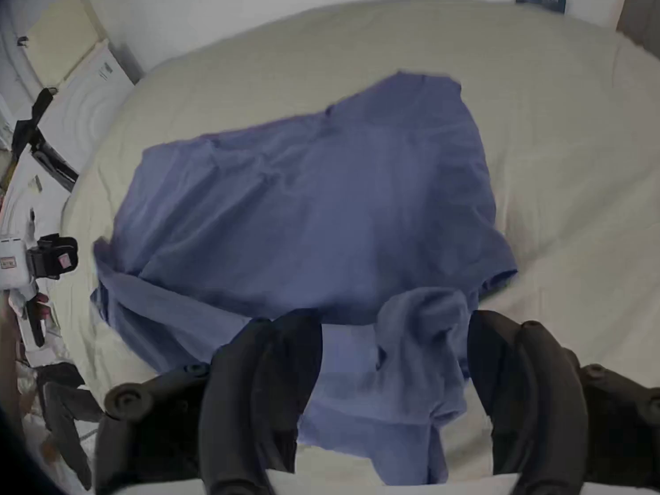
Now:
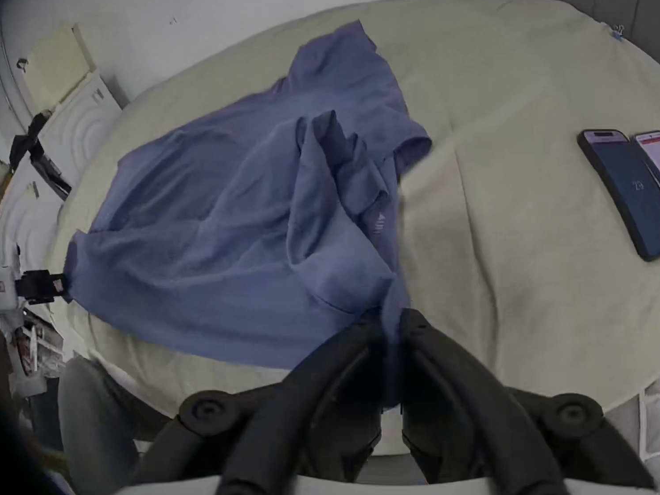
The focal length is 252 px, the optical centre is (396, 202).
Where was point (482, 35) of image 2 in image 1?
[608, 166]
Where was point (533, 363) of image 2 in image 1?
out of view
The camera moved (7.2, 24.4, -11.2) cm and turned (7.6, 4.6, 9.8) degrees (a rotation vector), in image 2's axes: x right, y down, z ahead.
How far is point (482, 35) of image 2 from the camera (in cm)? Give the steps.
Match in image 1: (608, 166)
Lens distortion: too large to triangulate
Depth ≈ 36.6 cm
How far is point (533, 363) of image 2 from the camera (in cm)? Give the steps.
Match in image 1: out of view, so can't triangulate
Depth ≈ 12.1 cm
